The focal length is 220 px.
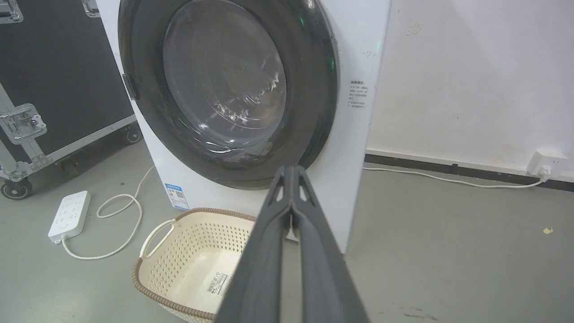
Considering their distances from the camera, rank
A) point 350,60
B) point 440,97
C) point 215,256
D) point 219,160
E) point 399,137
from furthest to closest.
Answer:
point 399,137, point 440,97, point 215,256, point 219,160, point 350,60

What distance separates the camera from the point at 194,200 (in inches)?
28.38

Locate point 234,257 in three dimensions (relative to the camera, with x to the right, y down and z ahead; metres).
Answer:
(-0.148, 0.287, 0.639)

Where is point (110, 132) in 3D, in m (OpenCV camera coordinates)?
(-0.917, -0.143, 1.121)

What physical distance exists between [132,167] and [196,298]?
0.842 m

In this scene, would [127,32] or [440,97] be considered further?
[440,97]

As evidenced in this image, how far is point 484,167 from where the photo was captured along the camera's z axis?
85.9 centimetres

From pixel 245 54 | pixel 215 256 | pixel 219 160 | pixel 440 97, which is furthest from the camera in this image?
pixel 440 97

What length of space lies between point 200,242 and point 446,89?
0.989m

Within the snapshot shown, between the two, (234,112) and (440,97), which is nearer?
(234,112)

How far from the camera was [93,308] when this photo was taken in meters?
0.534

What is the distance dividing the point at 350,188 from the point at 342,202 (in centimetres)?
4.9

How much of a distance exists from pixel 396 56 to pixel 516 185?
718 millimetres

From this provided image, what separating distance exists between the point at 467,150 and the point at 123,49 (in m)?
1.177

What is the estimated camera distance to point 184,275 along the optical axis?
23.58 inches

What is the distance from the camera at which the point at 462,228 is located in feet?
2.298

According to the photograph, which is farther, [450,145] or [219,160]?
[450,145]

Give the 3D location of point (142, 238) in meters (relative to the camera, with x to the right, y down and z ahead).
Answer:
(-0.473, 0.262, 0.715)

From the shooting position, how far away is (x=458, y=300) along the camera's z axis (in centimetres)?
52.1

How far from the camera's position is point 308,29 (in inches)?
12.63

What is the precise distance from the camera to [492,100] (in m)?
0.750

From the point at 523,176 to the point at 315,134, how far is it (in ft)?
3.310

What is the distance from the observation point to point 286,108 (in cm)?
41.1
